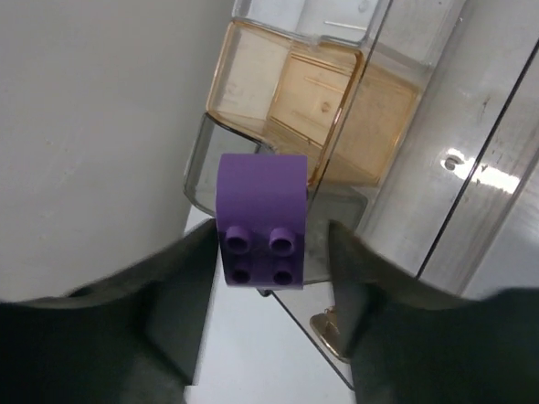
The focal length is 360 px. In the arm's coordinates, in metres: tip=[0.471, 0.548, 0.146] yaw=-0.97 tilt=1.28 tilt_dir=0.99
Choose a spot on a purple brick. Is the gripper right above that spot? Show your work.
Purple brick: pixel (261, 189)
Spot straight below the gripper: (422, 239)
Gap right in the picture ≈ 0.018 m (as if seen from straight overhead; perspective puts the point's pixel left of the landing spot)
Gap up in the picture ≈ 0.011 m
Picture right, in the arm's axes = (cos(yaw), sin(yaw)) = (cos(-0.97), sin(-0.97)) = (0.565, -0.825)
Picture up, in the arm's axes = (-sin(yaw), cos(yaw)) = (0.825, 0.565)
Move = gap right × picture right + gap up × picture up = 0.018 × (0.565, -0.825) + 0.011 × (0.825, 0.565) = (0.019, -0.009) m
New position = tip + move = (0.471, 0.548) + (0.019, -0.009) = (0.490, 0.539) m
Length of the move = √(0.019² + (-0.009)²) = 0.021 m
Lined up (within 0.02 m)? 0.021 ≥ 0.02, so no
